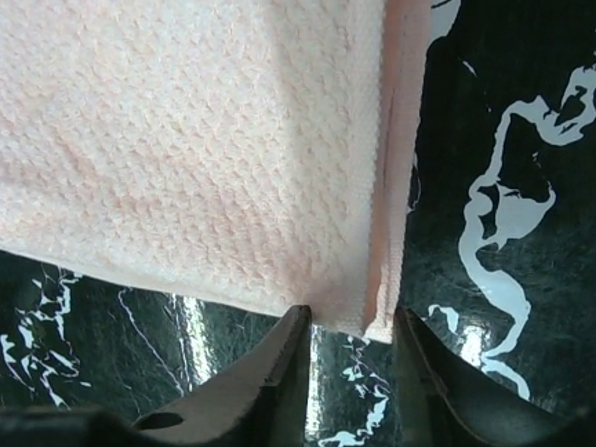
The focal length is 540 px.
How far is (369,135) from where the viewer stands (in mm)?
127

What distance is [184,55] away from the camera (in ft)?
0.460

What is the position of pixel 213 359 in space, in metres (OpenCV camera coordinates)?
(-0.035, 0.057, 0.230)

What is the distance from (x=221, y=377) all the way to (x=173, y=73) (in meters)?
0.083

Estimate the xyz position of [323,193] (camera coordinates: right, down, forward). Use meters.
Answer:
(0.007, -0.008, 0.142)

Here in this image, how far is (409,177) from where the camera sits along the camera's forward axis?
0.144 metres

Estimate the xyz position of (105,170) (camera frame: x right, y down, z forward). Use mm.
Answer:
(-57, -16, 170)

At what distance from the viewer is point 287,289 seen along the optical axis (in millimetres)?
161

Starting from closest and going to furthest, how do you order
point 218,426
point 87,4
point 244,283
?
point 218,426 < point 87,4 < point 244,283

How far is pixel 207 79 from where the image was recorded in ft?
0.463

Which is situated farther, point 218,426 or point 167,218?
point 167,218

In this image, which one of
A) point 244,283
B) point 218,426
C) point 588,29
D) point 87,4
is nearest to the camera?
point 218,426

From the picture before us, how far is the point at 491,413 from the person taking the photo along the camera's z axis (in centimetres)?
7.3

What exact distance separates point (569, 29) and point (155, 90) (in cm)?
10.5

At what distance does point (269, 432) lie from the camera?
0.080 metres

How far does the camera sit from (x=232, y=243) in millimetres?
161

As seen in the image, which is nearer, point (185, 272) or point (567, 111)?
point (567, 111)

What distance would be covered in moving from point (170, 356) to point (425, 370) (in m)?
0.168

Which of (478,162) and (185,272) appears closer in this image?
(478,162)

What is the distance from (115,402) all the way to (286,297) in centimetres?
15.8

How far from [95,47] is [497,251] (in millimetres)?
124

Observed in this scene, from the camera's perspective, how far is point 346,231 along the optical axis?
5.66 inches

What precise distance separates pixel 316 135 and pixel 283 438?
7.1 cm
